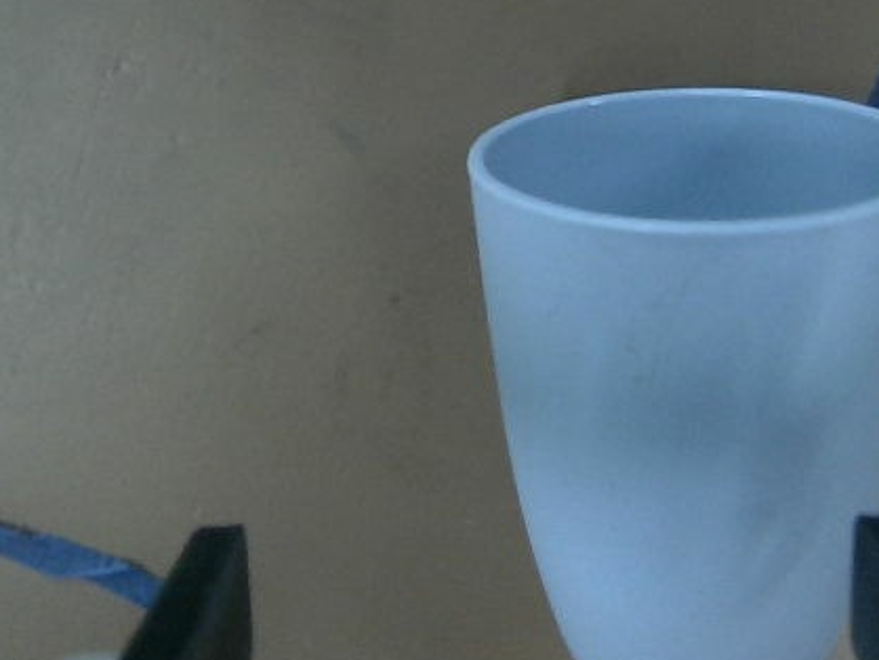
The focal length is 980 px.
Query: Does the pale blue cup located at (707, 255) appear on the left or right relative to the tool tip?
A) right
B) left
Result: A
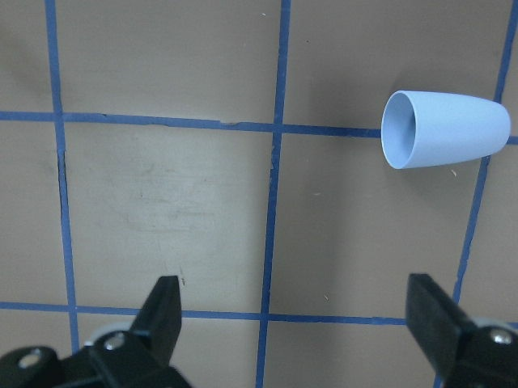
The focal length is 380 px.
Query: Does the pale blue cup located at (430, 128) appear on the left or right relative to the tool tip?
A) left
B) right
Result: B
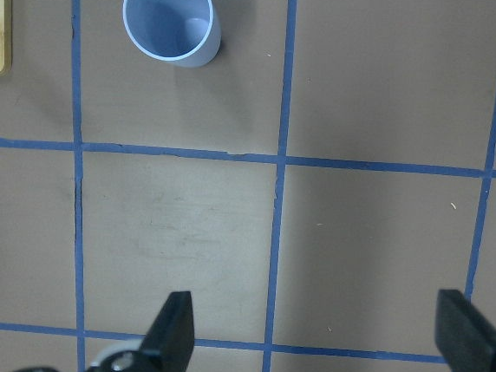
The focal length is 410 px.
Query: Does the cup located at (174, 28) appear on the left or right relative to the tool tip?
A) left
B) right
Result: A
